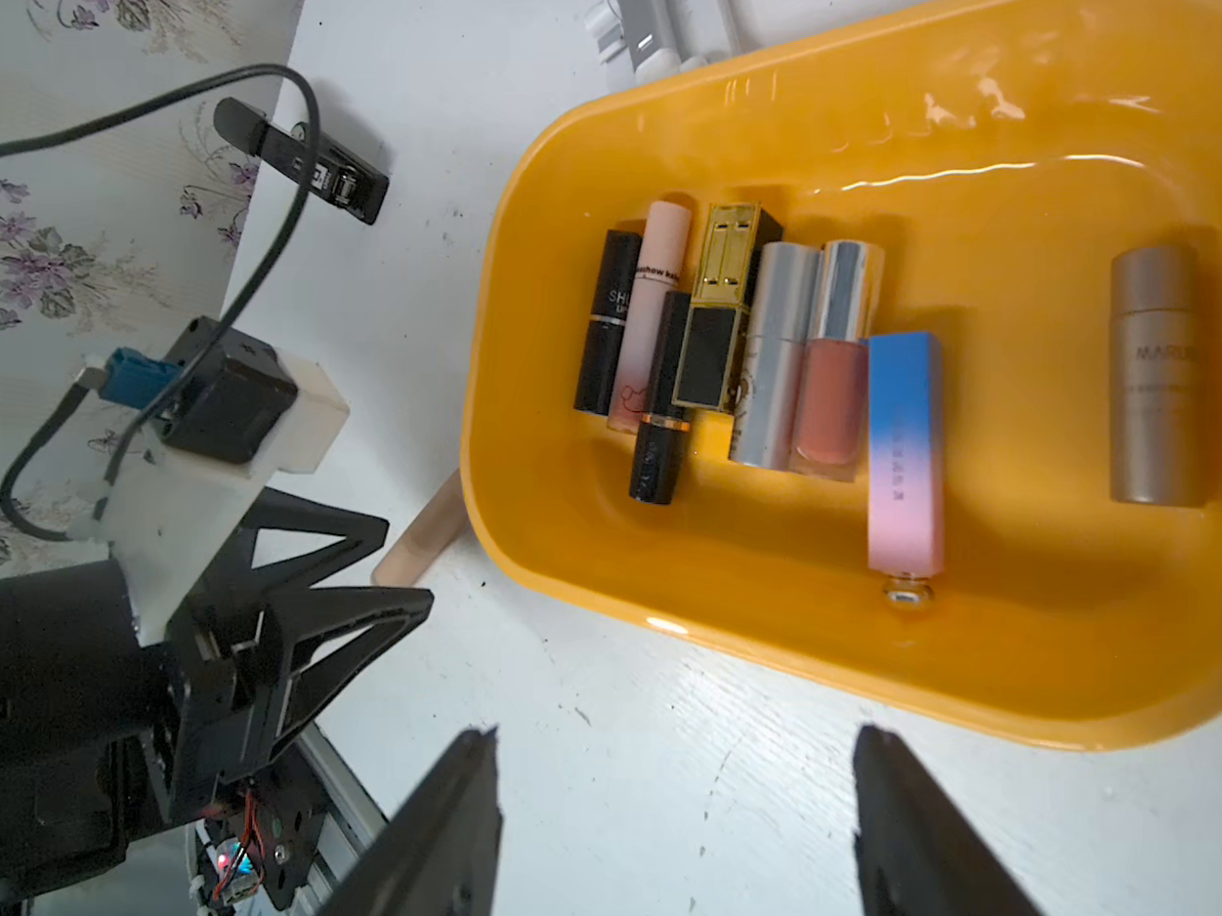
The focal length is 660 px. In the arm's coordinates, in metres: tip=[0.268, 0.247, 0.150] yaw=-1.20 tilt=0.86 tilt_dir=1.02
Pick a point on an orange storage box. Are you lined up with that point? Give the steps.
Orange storage box: at (1021, 267)
Where the gripper would land if lowered vertically: (866, 665)
Offset right in the image ≈ 0.038 m
Offset up in the image ≈ 0.108 m
Image right, in the arm's axes = (cos(yaw), sin(yaw)) = (cos(-1.20), sin(-1.20)) = (0.362, -0.932)
Image up, in the arm's axes = (-sin(yaw), cos(yaw)) = (0.932, 0.362)
Move = offset right × image right + offset up × image up = 0.038 × (0.362, -0.932) + 0.108 × (0.932, 0.362) = (0.114, 0.004) m
New position = tip + move = (0.268, 0.247) + (0.114, 0.004) = (0.382, 0.251) m
Distance to move = √(0.114² + 0.004²) = 0.114 m
Lined up (within 0.02 m)? 0.114 ≥ 0.02, so no
